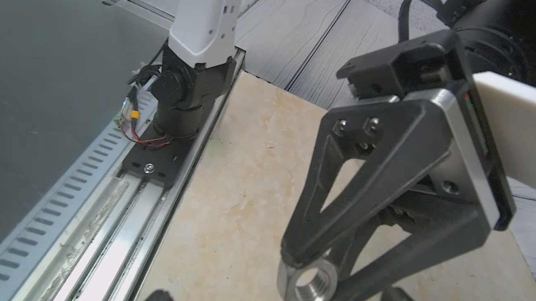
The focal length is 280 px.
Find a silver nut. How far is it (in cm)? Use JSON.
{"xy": [307, 299], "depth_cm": 12.4}
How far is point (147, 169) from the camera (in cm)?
36.9
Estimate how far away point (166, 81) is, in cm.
35.7
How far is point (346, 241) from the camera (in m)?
0.144
